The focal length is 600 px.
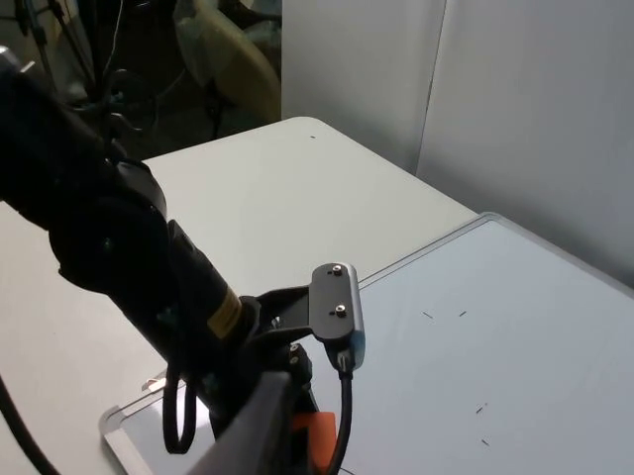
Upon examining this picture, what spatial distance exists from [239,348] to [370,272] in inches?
17.00

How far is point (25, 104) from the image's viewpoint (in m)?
0.27

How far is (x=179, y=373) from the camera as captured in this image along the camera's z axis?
1.130 ft

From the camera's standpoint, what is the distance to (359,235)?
2.707 ft

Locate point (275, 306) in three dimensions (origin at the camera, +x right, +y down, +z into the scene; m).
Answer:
(-0.026, 0.034, 0.393)

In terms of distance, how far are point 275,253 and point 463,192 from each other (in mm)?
352

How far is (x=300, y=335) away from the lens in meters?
0.36

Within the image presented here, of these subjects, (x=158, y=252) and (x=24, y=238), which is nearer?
(x=158, y=252)

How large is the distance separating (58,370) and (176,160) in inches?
17.19

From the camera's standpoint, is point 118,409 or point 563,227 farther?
point 563,227

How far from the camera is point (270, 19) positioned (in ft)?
6.96

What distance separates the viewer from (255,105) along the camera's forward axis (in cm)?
204.0

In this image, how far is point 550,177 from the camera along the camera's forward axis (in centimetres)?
82.4

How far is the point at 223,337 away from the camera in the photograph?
0.34 m

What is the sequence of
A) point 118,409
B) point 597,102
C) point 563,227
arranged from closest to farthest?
point 118,409, point 597,102, point 563,227

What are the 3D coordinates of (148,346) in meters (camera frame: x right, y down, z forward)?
(-0.179, 0.098, 0.646)

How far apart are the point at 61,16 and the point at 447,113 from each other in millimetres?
1957

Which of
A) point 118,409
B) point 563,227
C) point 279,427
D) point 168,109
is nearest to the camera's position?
point 279,427

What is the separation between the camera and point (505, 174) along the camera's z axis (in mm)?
884

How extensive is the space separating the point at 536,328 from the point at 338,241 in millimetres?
270

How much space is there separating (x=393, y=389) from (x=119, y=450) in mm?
264

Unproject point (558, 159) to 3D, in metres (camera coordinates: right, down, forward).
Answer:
(0.320, -0.126, 0.805)
